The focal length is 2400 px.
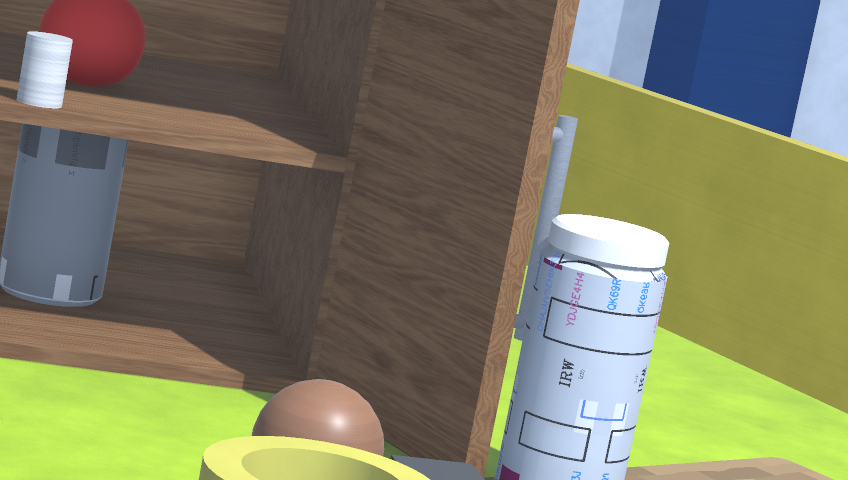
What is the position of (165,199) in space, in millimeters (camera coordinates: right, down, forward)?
(-182, -28, 1688)

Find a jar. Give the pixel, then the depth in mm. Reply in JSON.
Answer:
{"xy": [584, 351], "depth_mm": 1252}

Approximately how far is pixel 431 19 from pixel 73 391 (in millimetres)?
287

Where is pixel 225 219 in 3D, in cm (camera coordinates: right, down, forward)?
(-14.0, -1.4, 170.0)

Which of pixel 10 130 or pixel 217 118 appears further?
pixel 10 130

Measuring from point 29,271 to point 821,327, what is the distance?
59.0cm

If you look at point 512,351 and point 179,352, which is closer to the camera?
point 179,352

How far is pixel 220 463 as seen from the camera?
42.86 inches

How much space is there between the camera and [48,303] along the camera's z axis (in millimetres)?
1482

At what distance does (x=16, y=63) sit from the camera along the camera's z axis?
1509mm

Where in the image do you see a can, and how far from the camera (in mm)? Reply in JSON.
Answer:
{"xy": [61, 216], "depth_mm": 1468}

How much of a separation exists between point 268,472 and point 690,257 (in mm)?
783

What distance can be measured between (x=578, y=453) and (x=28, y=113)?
1.197 feet

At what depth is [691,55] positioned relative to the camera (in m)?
3.82

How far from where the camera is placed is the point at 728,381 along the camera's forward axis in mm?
1677

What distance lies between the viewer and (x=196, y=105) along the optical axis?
1.48 m

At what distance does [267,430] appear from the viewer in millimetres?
1177

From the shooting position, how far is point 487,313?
1274 mm
